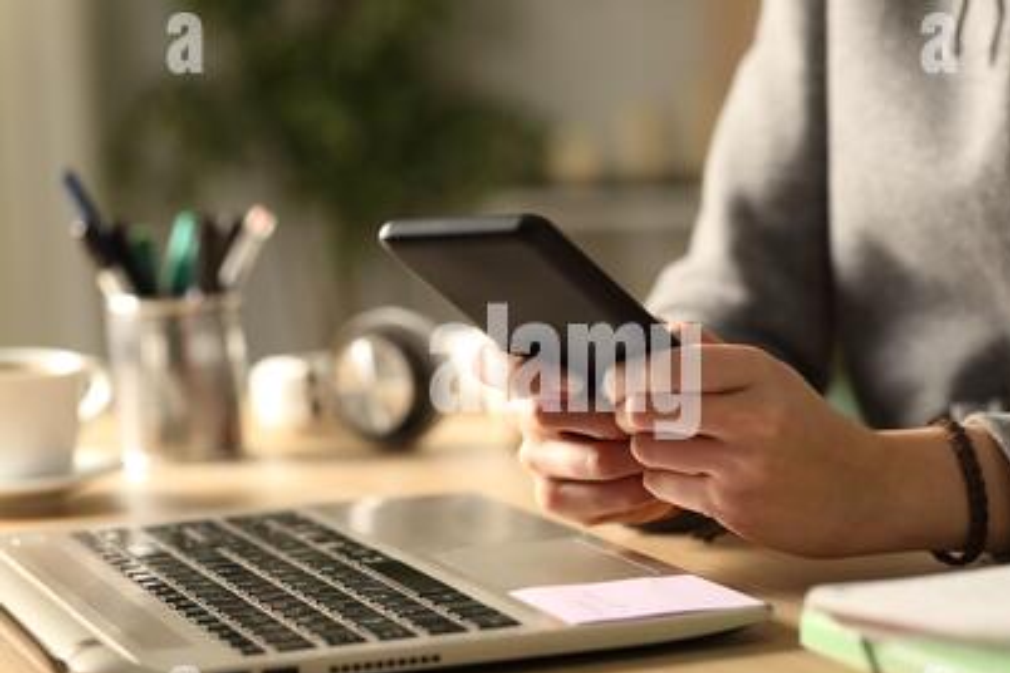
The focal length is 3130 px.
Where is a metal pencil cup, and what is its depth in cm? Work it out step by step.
Pixel: (177, 377)
Edges: (164, 300), (192, 458)
Apparent size = sqrt((192 - 164)^2 + (458 - 300)^2) = 160 px
Real size: about 9.2 cm
Depth = focal length * real size / apparent size = 3130 * 9.2 / 160 = 180.0 cm
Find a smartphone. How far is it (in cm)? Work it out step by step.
Pixel: (521, 282)
Edges: (385, 224), (672, 345)
Apparent size = sqrt((672 - 385)^2 + (345 - 224)^2) = 311 px
Real size: about 13.0 cm
Depth = focal length * real size / apparent size = 3130 * 13.0 / 311 = 130.8 cm
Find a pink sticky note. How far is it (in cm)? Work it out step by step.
Pixel: (631, 598)
Edges: (513, 596), (760, 601)
Apparent size = sqrt((760 - 513)^2 + (601 - 596)^2) = 247 px
Real size: about 10.4 cm
Depth = focal length * real size / apparent size = 3130 * 10.4 / 247 = 131.8 cm
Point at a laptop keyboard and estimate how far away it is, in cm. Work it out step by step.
Pixel: (285, 583)
Edges: (79, 538), (516, 624)
Apparent size = sqrt((516 - 79)^2 + (624 - 538)^2) = 445 px
Real size: about 19.2 cm
Depth = focal length * real size / apparent size = 3130 * 19.2 / 445 = 135.0 cm
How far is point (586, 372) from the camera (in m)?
1.379
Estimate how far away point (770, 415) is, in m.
1.335
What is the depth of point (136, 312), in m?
1.784
